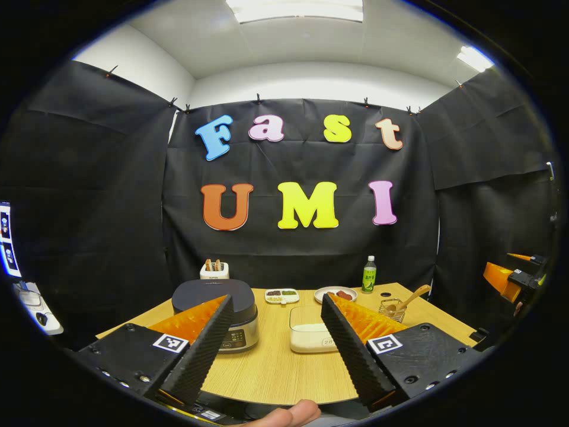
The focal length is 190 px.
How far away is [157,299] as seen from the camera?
34.37 inches

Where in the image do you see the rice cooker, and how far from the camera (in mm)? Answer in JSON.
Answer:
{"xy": [243, 302], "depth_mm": 417}

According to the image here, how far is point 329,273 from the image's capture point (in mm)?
1031

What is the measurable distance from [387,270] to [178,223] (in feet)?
4.362

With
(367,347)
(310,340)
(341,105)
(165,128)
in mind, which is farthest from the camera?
(341,105)

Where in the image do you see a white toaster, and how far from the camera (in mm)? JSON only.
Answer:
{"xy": [214, 270], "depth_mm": 783}

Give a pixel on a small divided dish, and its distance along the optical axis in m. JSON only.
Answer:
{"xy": [281, 295], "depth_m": 0.853}

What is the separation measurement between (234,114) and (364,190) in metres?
1.044

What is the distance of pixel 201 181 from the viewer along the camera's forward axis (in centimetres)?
108.9

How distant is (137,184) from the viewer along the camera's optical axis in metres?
0.834

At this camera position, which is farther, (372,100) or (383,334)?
(372,100)

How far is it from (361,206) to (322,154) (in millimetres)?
436

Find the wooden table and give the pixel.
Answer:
[274,367]

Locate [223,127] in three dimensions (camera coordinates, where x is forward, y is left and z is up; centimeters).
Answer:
(110.5, 41.5, 65.6)

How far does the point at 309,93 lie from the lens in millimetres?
1243

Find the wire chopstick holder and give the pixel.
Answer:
(393, 310)

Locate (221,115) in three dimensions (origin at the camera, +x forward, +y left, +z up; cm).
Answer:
(111.0, 44.5, 77.9)

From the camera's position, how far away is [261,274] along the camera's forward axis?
1.039m

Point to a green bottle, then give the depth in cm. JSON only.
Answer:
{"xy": [370, 275], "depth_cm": 80.3}

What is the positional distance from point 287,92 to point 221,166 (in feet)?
3.029

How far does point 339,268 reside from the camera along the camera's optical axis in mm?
1031

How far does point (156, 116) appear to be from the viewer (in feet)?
2.847

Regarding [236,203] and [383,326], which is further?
[236,203]
